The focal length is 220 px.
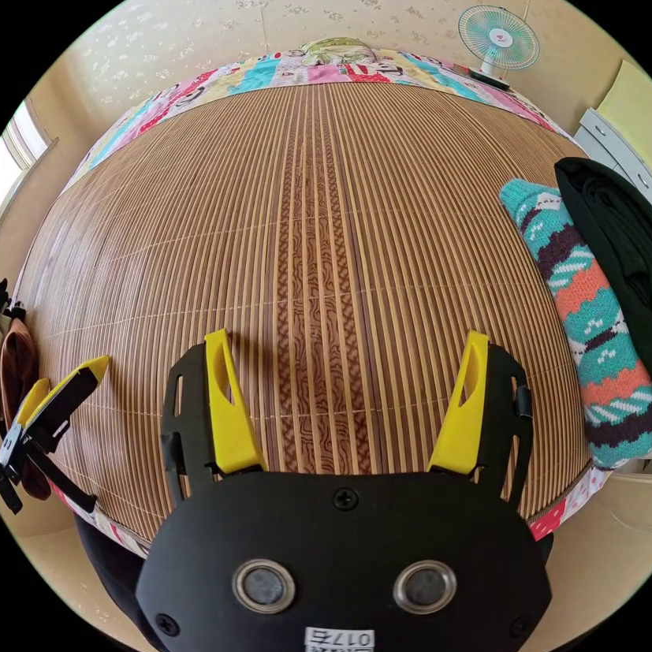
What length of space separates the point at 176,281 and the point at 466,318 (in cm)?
25.2

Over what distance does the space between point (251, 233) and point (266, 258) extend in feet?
0.117

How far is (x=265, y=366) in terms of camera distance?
0.499 ft

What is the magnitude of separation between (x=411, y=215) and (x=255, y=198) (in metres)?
0.157

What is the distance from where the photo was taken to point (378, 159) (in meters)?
0.211

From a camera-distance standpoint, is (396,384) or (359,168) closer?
(396,384)

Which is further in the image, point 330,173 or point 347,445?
point 330,173

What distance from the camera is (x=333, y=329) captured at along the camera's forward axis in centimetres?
15.6

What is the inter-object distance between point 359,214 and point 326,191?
46 millimetres

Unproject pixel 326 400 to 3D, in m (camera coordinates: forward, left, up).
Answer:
(0.143, 0.001, -0.050)

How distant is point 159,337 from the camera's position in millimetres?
165

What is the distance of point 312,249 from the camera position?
0.177 meters

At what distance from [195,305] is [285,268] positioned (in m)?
0.082

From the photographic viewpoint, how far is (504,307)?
0.493ft

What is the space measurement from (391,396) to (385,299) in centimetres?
7.0

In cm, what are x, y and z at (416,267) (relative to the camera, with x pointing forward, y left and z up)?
(16.6, -7.2, 4.7)

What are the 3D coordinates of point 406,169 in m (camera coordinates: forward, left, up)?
(0.204, -0.087, 0.179)

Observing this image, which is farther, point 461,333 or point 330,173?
point 330,173

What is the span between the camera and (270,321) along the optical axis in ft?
0.530

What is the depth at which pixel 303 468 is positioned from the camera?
0.128m

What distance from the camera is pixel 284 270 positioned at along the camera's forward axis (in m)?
0.173
